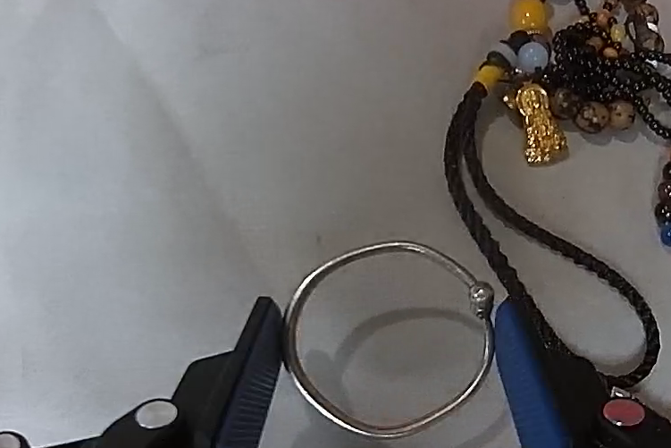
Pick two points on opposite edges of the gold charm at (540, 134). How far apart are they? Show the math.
Physical size ~ 2.7 cm
Endpoints: (522, 85), (551, 162)
Apparent size = sqrt((551 - 522)**2 + (162 - 85)**2) = 82 px
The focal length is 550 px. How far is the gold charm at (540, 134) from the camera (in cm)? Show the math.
Depth = focal length * physical size / apparent size = 550 * 2.7 / 82 = 18.1 cm
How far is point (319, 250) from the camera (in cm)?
15.2
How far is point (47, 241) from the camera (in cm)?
14.1
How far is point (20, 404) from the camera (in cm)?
12.0
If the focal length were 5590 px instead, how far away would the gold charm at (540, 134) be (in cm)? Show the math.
Depth = focal length * physical size / apparent size = 5590 * 2.7 / 82 = 184.1 cm
